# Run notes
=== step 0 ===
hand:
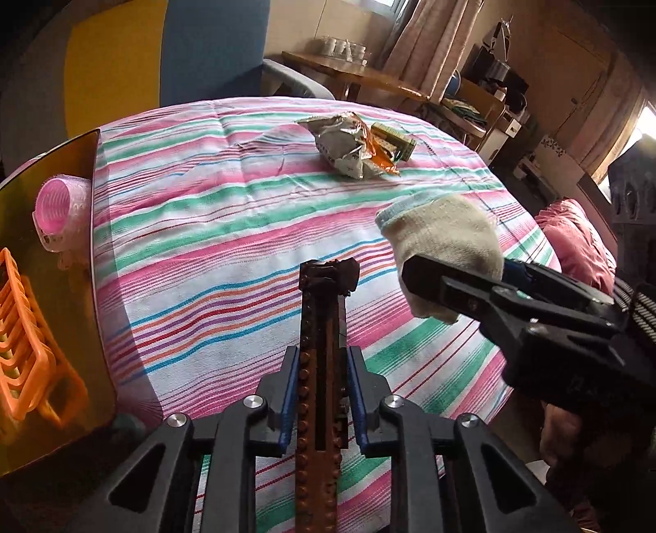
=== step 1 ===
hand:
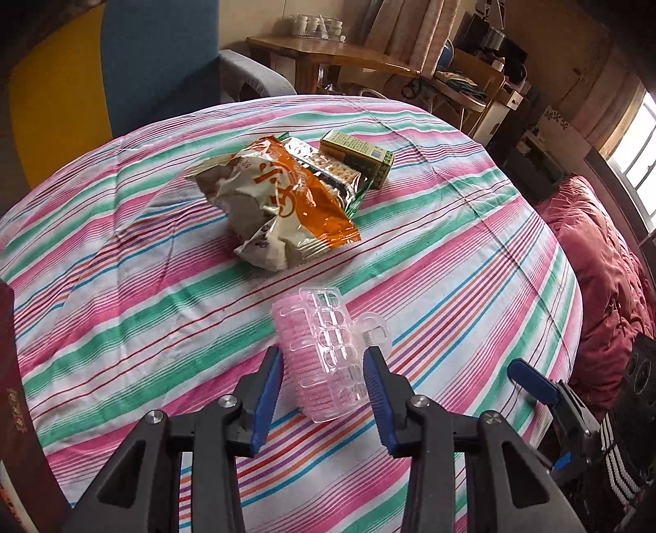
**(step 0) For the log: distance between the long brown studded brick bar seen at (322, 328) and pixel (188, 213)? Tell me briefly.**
The distance is about 5.7 inches.

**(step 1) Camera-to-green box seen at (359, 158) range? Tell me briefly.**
8.3 inches from the camera.

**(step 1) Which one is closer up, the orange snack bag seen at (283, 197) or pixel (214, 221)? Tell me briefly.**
The orange snack bag seen at (283, 197) is closer.

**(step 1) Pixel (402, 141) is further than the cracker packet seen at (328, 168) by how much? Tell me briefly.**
Close to 3.5 inches.

